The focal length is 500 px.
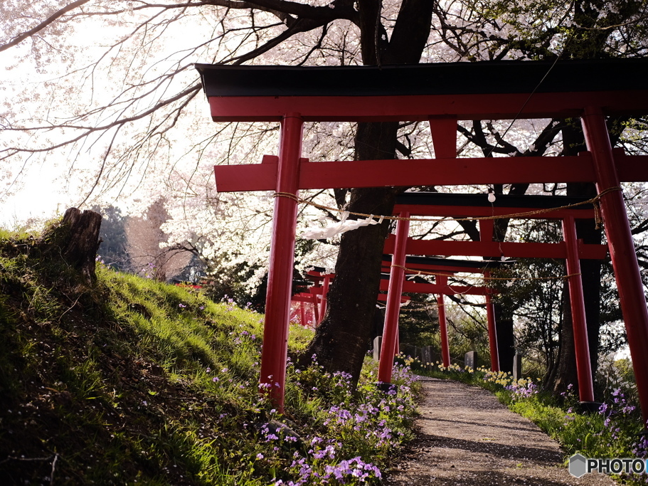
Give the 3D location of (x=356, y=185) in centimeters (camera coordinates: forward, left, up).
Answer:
(470, -30, 54)

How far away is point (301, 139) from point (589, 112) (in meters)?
2.77

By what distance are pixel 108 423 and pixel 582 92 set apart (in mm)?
4831

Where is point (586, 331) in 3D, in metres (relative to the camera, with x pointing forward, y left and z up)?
(7.66, -4.06, -1.36)

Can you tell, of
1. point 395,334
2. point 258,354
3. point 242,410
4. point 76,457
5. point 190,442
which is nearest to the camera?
point 76,457

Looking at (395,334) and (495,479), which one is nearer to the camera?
(495,479)

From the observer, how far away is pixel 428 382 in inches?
528

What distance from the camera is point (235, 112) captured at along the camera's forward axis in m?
4.91

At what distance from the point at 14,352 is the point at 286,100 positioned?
3179 mm

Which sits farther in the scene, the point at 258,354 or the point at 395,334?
the point at 395,334

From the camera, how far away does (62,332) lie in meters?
3.64

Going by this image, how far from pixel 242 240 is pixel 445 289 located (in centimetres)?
633

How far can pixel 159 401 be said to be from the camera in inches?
141

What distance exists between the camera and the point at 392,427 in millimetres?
5621

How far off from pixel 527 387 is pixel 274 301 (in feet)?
24.0

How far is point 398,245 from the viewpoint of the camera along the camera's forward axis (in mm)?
8299

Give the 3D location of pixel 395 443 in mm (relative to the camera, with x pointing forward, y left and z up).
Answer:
(5063, -724, -2039)

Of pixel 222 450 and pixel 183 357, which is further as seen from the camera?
pixel 183 357

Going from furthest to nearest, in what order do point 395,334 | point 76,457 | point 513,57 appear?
point 513,57 → point 395,334 → point 76,457

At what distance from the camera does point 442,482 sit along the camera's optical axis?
13.5ft

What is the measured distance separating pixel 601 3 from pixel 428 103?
3.49m

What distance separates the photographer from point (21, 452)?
2269 mm

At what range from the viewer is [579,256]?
27.7 ft
